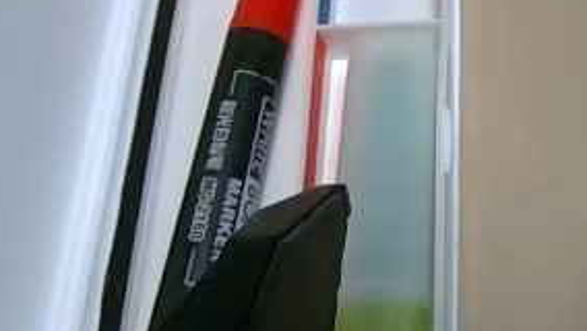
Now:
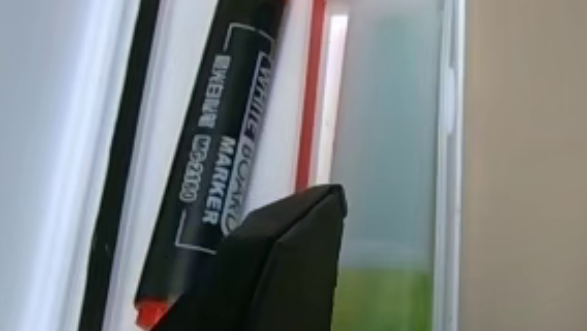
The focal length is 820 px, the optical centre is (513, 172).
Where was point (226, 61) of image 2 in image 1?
[232, 105]
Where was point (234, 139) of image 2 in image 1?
[240, 180]
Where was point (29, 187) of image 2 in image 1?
[45, 230]
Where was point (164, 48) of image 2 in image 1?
[171, 94]
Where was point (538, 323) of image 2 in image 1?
out of view
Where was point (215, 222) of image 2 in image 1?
hidden
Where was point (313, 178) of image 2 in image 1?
hidden
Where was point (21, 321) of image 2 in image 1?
out of view
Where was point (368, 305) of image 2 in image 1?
out of view
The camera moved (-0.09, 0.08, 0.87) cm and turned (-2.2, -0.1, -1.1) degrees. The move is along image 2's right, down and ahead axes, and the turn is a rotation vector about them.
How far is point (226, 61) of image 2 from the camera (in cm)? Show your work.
Match in image 1: (232, 105)
Lens distortion: small
Without the rotation = (232, 105) rotated by (2.2, 0.1, 1.1) degrees = (234, 68)
Shift in x = 234 - 226 = 8 px, too small to triangulate
Depth by eye: about 21.1 cm
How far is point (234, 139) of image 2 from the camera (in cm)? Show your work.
Match in image 1: (240, 180)
Lens distortion: small
Without the rotation = (240, 180) rotated by (2.2, 0.1, 1.1) degrees = (242, 143)
Shift in x = 242 - 234 = 8 px, too small to triangulate
Depth by eye: about 20.5 cm
